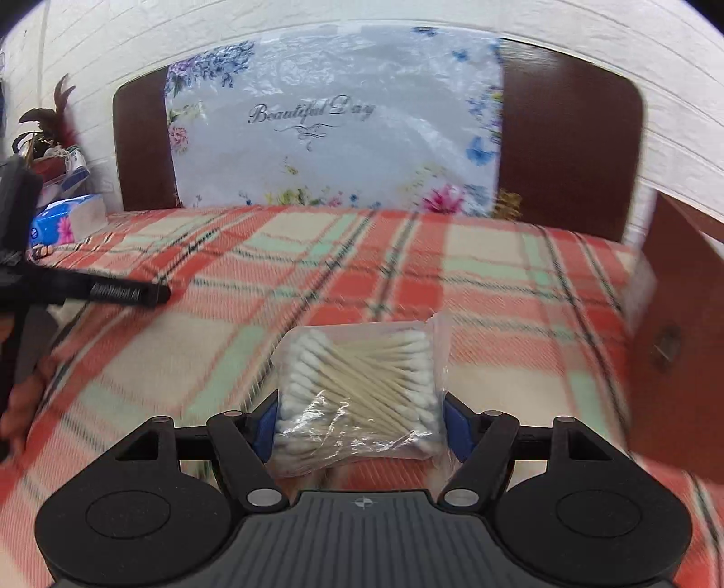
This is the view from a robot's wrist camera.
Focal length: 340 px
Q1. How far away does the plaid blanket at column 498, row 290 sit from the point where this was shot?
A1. The camera is 23.2 cm from the plaid blanket at column 498, row 290.

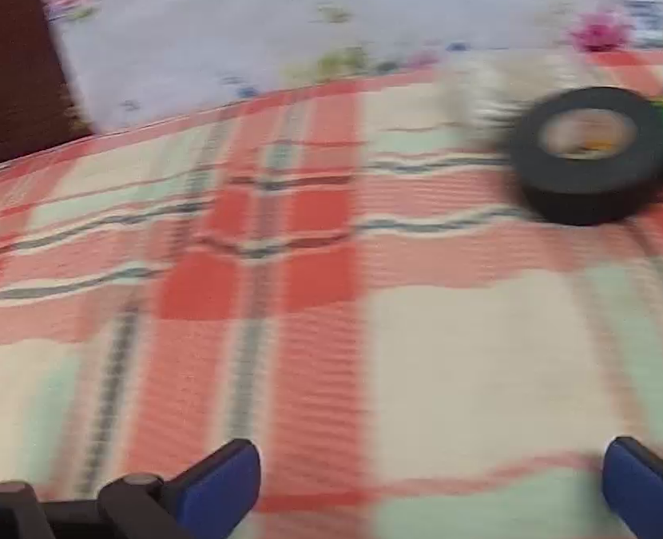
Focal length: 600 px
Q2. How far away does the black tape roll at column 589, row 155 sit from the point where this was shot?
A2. The camera is 21.1 cm from the black tape roll at column 589, row 155.

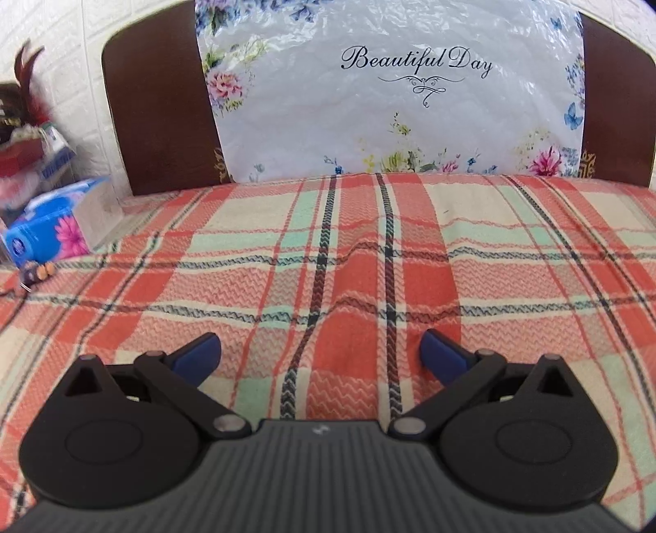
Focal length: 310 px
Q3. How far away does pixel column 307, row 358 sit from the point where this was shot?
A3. The camera is 12.9 cm from pixel column 307, row 358.

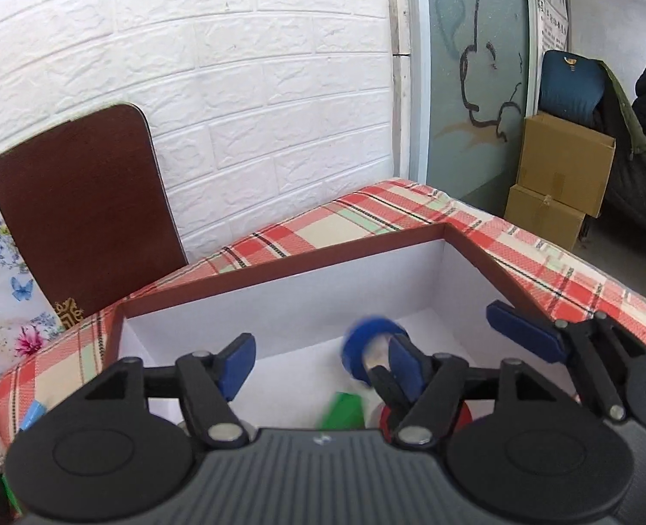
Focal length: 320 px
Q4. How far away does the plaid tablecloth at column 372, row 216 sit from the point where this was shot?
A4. The camera is 44.8 cm from the plaid tablecloth at column 372, row 216.

